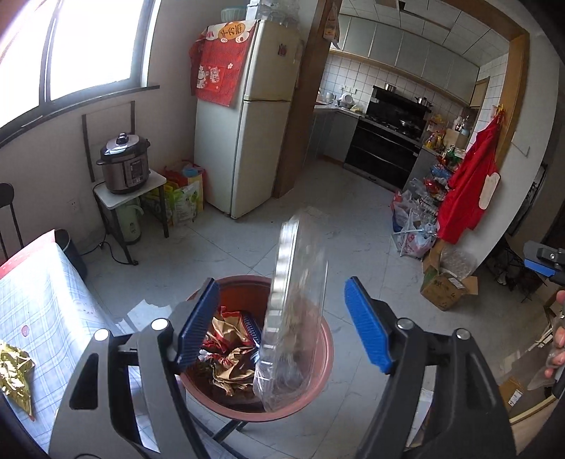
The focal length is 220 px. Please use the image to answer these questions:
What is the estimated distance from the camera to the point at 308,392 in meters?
0.252

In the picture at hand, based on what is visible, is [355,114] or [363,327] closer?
[363,327]

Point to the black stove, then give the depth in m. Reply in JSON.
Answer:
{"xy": [388, 148], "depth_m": 2.450}

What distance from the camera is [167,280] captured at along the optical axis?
1061 mm

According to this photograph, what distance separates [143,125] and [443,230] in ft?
7.124

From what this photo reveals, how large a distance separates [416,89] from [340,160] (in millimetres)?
1669

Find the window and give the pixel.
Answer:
(71, 46)

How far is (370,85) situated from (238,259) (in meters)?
3.068

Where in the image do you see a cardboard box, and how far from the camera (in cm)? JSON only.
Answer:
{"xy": [446, 286], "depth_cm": 118.4}

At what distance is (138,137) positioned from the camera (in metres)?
0.857

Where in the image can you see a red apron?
[469,191]

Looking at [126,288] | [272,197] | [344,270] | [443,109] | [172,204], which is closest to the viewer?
[126,288]

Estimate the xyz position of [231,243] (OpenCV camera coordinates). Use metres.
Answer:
(-0.337, 0.111, 1.394)

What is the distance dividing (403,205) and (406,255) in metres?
0.553

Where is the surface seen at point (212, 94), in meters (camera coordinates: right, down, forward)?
(-0.433, -0.805, 1.107)

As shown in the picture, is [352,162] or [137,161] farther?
[352,162]

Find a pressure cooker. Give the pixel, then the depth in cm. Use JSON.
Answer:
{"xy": [124, 164], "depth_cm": 78.8}

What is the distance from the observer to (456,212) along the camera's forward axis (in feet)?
3.773

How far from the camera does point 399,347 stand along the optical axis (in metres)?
0.066

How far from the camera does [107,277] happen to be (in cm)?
93.7

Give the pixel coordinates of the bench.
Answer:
(46, 311)

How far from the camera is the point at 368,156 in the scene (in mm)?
2651

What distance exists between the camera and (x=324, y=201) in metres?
2.068
